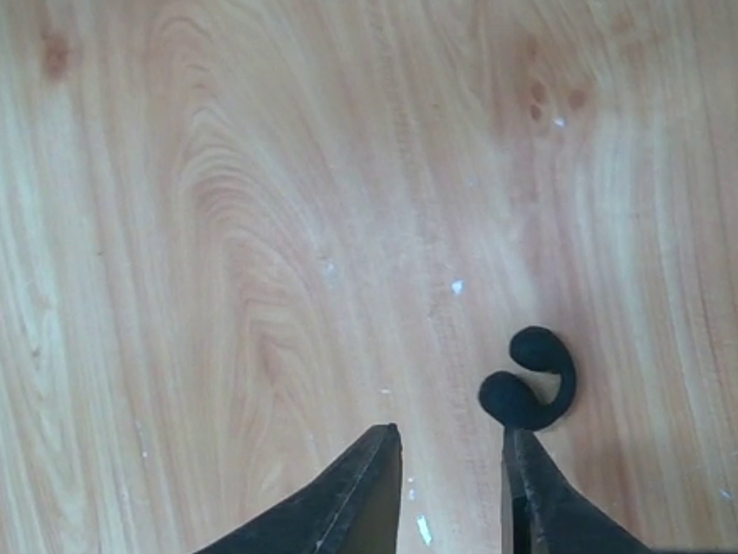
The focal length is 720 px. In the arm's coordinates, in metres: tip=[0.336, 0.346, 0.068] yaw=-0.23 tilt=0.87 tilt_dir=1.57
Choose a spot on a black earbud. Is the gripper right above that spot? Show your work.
Black earbud: pixel (539, 353)
Where the gripper would land: (500, 417)
Gap right in the picture ≈ 0.012 m
Gap up in the picture ≈ 0.017 m
Picture right, in the arm's axes = (cos(yaw), sin(yaw)) = (cos(-0.23), sin(-0.23)) = (0.974, -0.228)
Picture up, in the arm's axes = (-sin(yaw), cos(yaw)) = (0.228, 0.974)
Move = gap right × picture right + gap up × picture up = 0.012 × (0.974, -0.228) + 0.017 × (0.228, 0.974) = (0.016, 0.014) m
Target = tip + move = (0.336, 0.346) + (0.016, 0.014) = (0.352, 0.360) m
Distance to move = √(0.016² + 0.014²) = 0.021 m
Lined up (within 0.02 m)? 0.021 ≥ 0.02, so no
